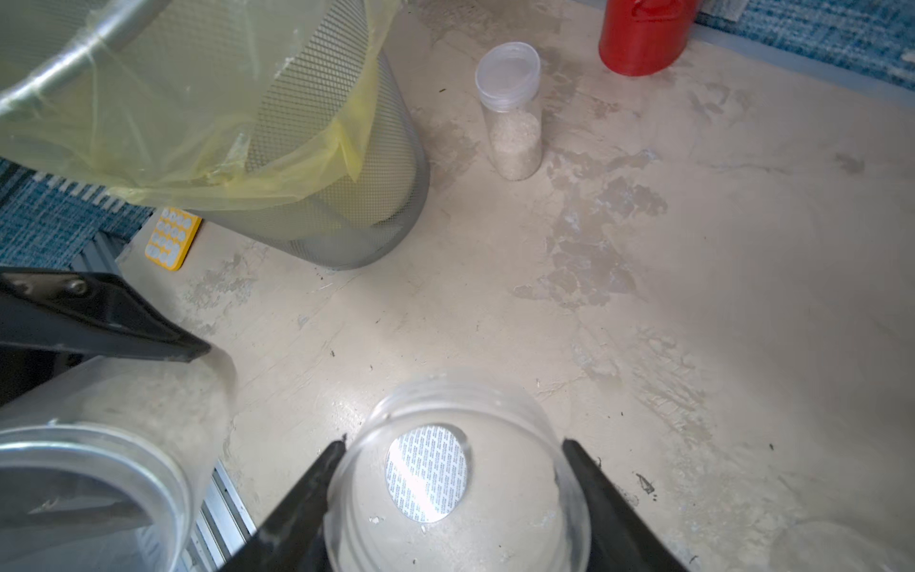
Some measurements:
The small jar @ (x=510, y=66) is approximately 5.3 centimeters in width.
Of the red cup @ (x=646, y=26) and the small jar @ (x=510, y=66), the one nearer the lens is the small jar.
